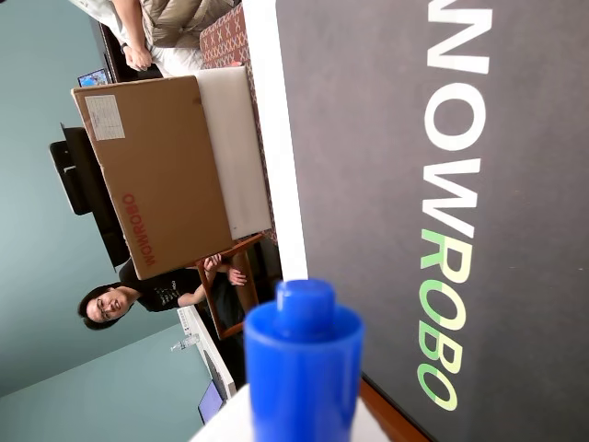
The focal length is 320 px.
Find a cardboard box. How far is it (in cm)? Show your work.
Location: (152, 176)
Edges: (132, 82), (196, 260)
Apparent size = √((196 - 132)² + (260 - 82)²) = 189 px
True size ≈ 39.1 cm
Distance = focal length × true size / apparent size = 320 × 39.1 / 189 = 66.2 cm
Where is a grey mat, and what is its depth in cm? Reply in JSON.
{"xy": [368, 138], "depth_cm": 25.6}
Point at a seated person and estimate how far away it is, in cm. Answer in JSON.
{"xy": [139, 295], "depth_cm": 192.2}
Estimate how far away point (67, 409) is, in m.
2.658
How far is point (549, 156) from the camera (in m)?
0.155
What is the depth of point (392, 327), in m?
0.304
